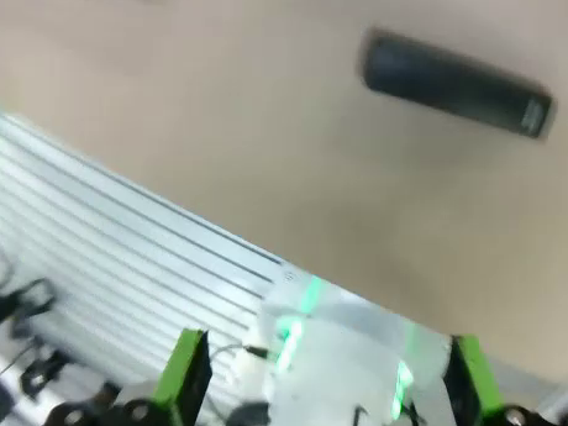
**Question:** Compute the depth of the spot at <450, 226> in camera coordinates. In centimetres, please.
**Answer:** Roughly 30.1 cm from the viewpoint.

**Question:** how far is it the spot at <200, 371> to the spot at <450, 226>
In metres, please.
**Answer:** Estimated: 0.225 m.

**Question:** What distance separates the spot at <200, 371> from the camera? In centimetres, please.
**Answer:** Looks like 13.3 cm.

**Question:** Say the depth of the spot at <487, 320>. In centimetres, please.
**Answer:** Its depth is about 32.7 cm.

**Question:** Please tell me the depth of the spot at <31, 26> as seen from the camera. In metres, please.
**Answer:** 0.327 m from the camera.

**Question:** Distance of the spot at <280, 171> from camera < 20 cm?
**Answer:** No.

